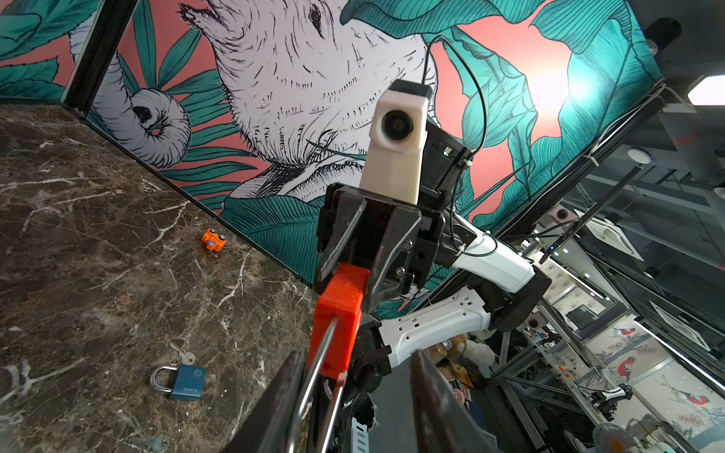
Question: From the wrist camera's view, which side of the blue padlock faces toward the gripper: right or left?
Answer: right

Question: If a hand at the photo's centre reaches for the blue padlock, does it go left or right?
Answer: left

